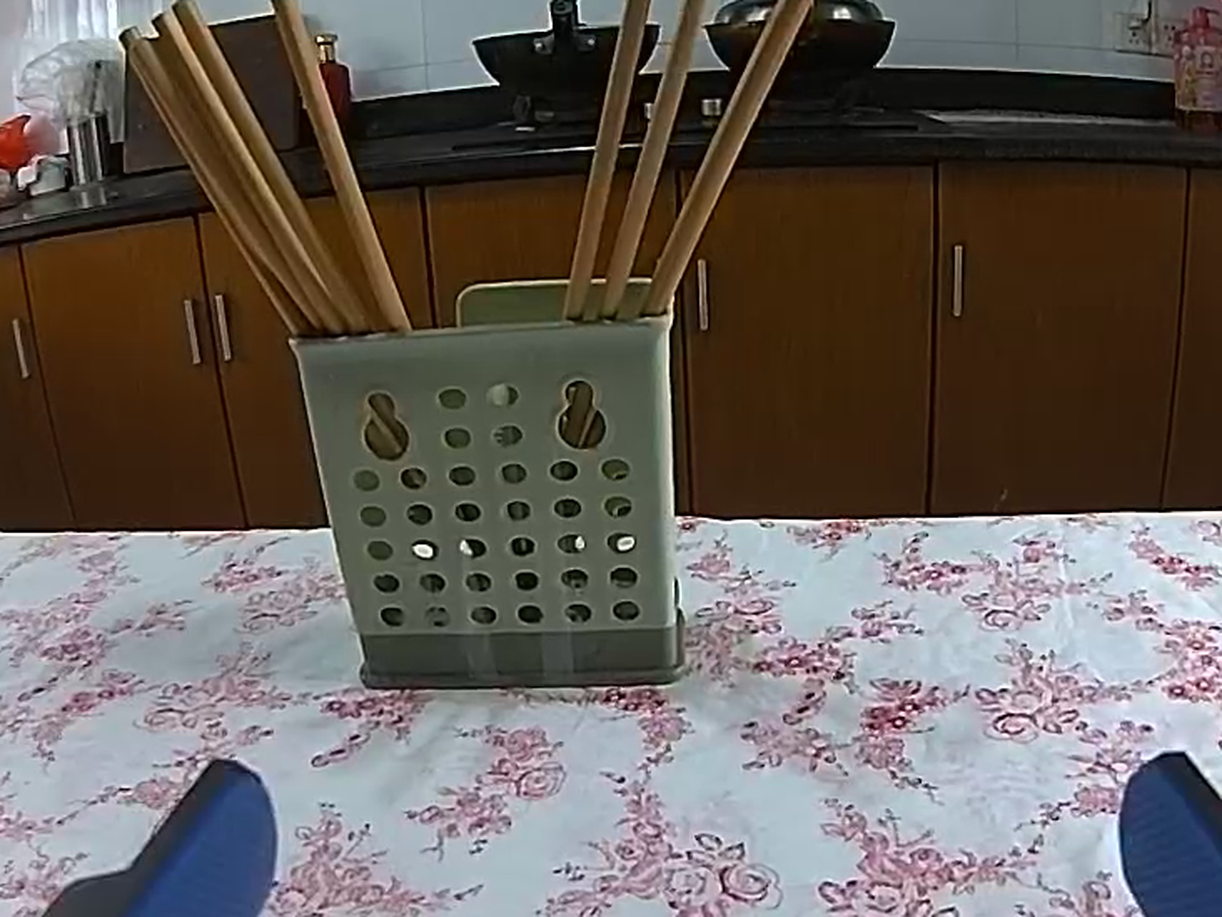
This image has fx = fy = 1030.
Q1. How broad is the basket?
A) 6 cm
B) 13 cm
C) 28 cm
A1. B) 13 cm

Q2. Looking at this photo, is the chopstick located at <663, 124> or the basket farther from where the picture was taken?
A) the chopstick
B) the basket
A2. B) the basket

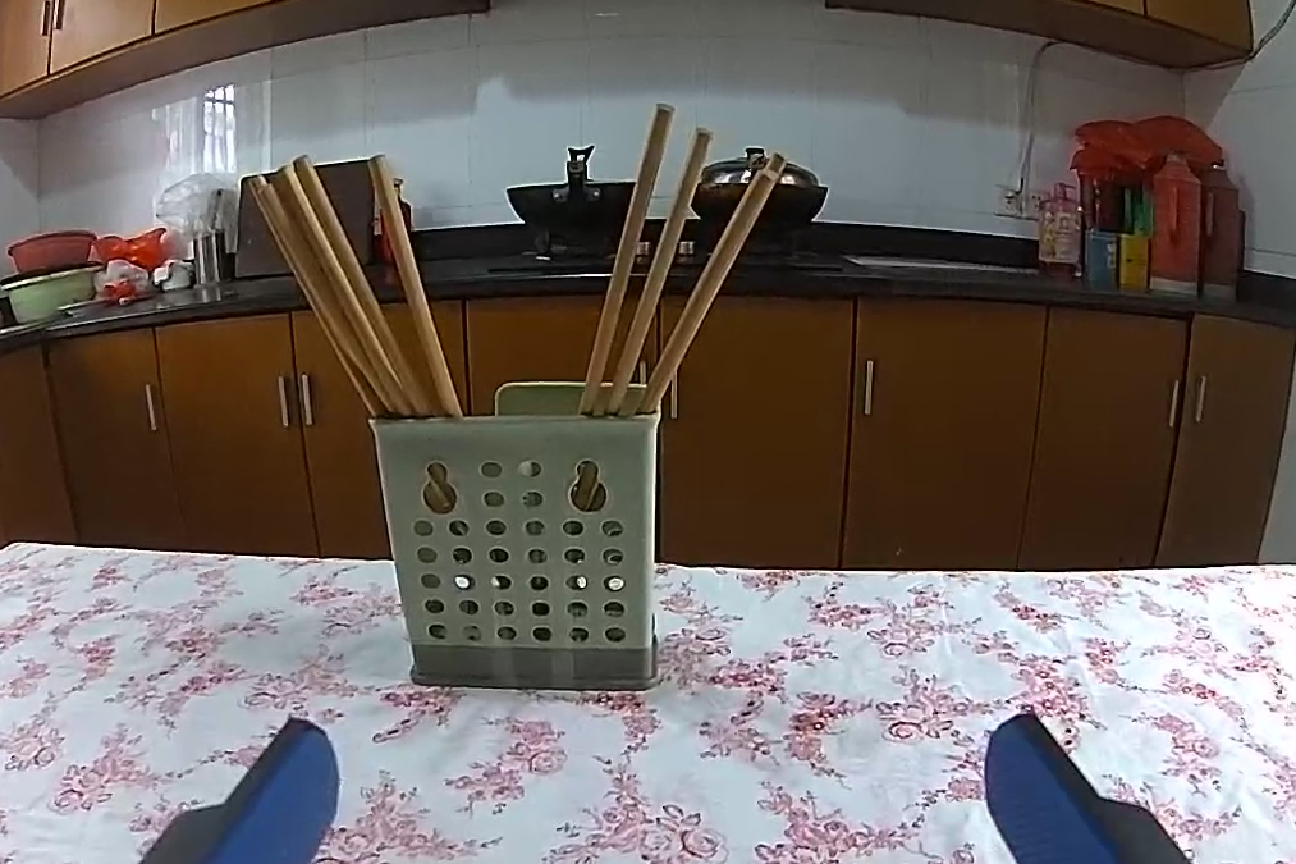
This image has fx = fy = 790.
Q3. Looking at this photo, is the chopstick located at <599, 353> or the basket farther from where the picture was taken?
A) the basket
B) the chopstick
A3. A) the basket

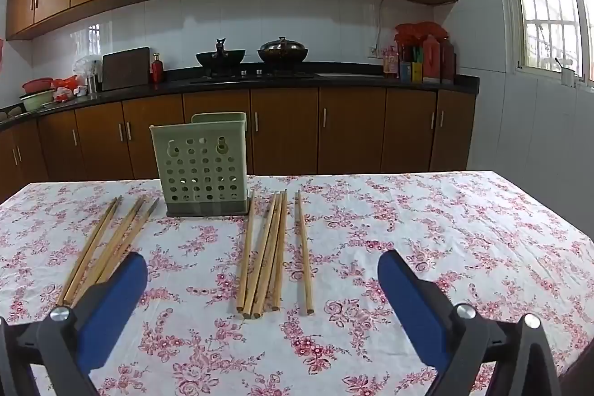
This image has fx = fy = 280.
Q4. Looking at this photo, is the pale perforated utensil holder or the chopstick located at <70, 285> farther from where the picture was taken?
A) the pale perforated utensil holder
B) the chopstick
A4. A) the pale perforated utensil holder

